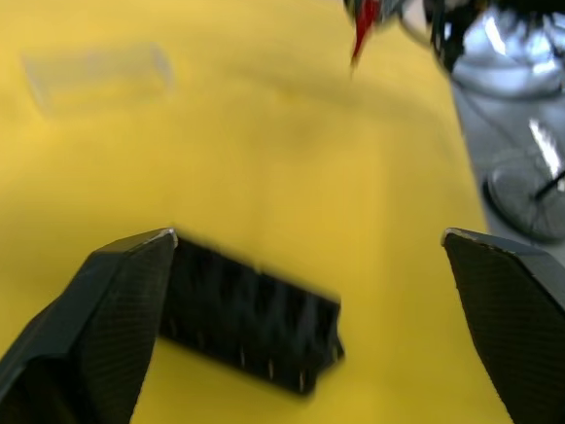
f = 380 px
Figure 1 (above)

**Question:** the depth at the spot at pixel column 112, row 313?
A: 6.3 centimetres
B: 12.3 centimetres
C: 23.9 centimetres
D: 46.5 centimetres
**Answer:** A: 6.3 centimetres

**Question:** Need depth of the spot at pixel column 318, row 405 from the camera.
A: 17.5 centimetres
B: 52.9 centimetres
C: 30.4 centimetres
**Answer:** A: 17.5 centimetres

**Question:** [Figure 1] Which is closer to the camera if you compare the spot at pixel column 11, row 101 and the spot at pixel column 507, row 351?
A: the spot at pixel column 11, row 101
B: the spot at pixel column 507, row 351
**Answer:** B: the spot at pixel column 507, row 351

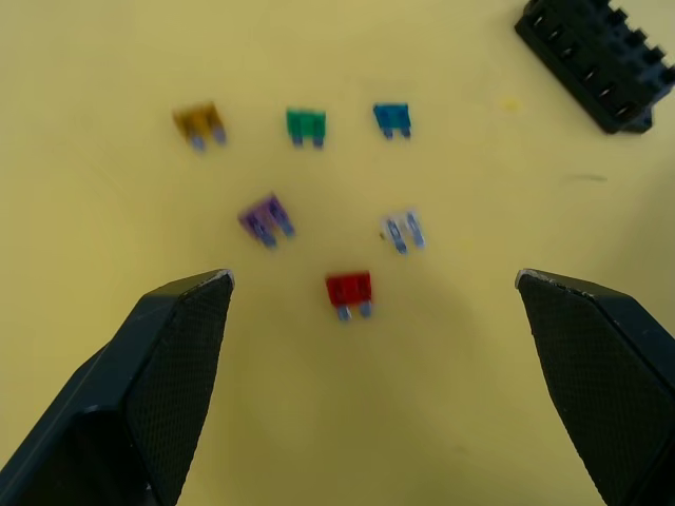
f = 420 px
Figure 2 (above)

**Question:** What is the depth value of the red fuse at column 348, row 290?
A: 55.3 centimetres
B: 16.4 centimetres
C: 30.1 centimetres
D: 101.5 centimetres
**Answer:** B: 16.4 centimetres

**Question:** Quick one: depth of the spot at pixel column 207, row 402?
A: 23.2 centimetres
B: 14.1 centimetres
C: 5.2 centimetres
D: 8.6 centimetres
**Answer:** D: 8.6 centimetres

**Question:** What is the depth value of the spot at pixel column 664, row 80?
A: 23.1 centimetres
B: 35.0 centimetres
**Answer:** A: 23.1 centimetres

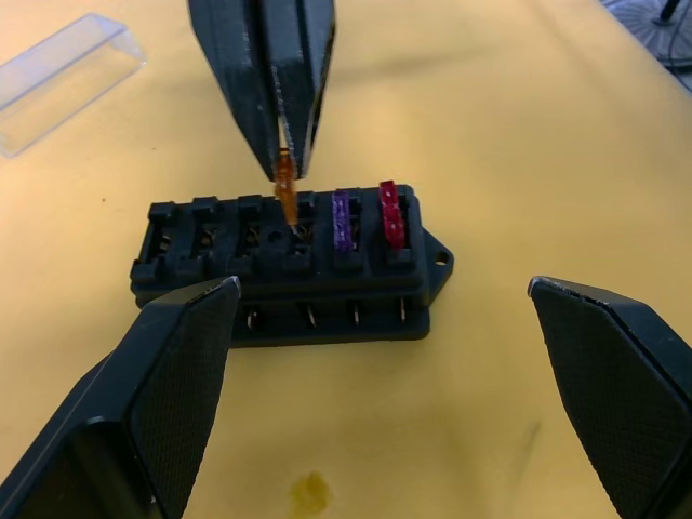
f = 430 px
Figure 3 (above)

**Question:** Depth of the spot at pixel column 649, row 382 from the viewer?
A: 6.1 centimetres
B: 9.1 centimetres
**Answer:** A: 6.1 centimetres

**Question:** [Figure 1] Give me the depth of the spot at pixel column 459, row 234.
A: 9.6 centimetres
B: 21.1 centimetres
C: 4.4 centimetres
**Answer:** A: 9.6 centimetres

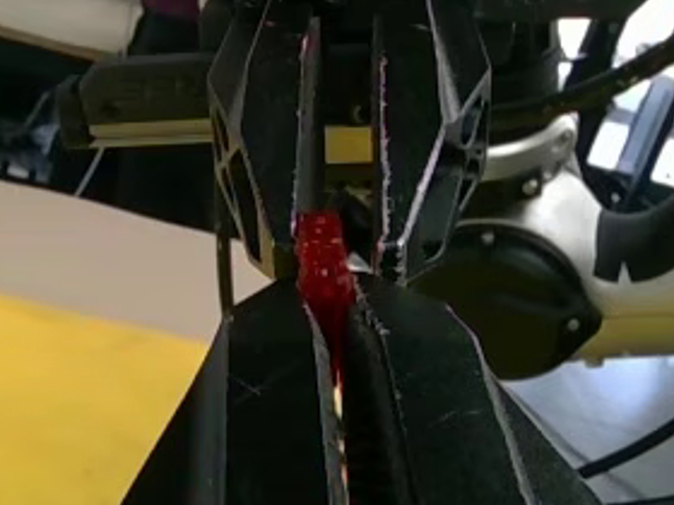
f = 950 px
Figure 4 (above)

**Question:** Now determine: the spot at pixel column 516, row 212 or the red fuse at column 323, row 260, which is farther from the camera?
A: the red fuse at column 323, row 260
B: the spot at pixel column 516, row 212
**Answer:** B: the spot at pixel column 516, row 212

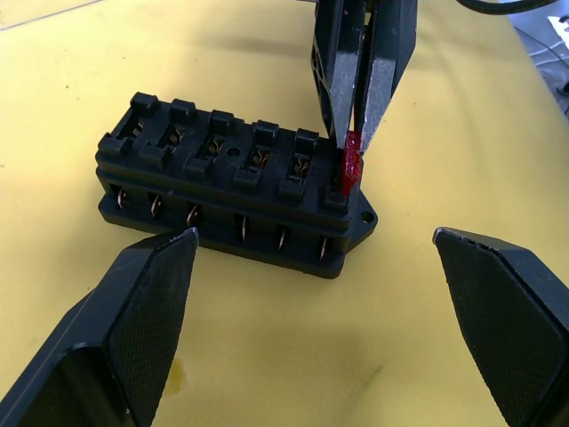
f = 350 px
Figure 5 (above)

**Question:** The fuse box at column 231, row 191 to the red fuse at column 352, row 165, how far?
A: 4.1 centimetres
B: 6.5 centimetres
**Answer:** A: 4.1 centimetres

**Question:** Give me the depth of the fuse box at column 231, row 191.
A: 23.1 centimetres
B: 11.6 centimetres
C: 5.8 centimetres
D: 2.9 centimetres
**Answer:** B: 11.6 centimetres

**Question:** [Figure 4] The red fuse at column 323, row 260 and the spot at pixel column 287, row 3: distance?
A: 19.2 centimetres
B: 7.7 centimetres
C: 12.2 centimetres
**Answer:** B: 7.7 centimetres

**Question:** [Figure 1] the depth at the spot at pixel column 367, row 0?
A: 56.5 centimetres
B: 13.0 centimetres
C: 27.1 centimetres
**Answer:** B: 13.0 centimetres

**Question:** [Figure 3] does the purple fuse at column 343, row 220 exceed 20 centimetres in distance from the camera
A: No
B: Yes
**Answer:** A: No

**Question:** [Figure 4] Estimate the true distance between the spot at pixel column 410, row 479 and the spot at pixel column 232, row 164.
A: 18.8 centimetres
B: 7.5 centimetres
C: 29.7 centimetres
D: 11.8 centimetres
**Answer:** B: 7.5 centimetres

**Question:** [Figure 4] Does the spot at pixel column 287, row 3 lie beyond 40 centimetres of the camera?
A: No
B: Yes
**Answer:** A: No

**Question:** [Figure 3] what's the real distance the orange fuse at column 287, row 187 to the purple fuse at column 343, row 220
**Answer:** 1.9 centimetres.

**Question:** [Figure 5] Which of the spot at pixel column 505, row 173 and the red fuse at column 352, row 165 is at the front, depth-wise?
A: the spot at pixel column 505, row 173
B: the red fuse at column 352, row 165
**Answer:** B: the red fuse at column 352, row 165

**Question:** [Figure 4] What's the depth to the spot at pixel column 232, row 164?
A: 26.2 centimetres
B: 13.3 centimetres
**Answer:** B: 13.3 centimetres

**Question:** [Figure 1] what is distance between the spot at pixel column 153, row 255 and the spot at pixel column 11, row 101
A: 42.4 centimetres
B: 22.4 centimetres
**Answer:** B: 22.4 centimetres

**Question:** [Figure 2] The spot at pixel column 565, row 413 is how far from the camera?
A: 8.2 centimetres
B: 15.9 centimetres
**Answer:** A: 8.2 centimetres

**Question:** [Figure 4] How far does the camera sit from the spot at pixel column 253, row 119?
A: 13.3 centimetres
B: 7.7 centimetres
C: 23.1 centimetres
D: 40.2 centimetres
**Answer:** A: 13.3 centimetres

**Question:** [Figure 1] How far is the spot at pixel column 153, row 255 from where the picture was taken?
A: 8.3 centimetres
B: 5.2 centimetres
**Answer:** A: 8.3 centimetres

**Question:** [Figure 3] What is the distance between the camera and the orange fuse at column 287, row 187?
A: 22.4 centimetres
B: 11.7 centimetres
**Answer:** B: 11.7 centimetres

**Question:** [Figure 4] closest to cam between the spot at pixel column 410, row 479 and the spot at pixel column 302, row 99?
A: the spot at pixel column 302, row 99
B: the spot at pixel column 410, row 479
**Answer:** B: the spot at pixel column 410, row 479

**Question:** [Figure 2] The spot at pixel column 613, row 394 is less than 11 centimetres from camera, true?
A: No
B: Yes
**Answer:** B: Yes

